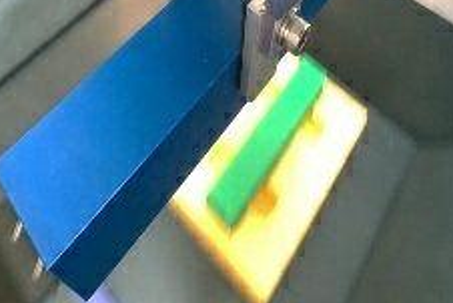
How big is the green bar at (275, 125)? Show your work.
Real size ≈ 20.4 cm
Edge pixels: (219, 214), (316, 62)
Size in the image = √((316 − 219)² + (214 − 62)²) = 180 px
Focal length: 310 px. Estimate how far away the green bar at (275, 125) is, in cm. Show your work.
Distance from the camera = focal length × real size ÷ size in the image = 310 × 20.4 ÷ 180 = 35.1 cm
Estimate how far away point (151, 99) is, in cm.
11.2
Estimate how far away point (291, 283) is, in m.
0.38
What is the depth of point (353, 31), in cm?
43.7
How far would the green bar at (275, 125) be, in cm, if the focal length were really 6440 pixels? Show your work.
Distance from the camera = focal length × real size ÷ size in the image = 6440 × 20.4 ÷ 180 = 729.9 cm
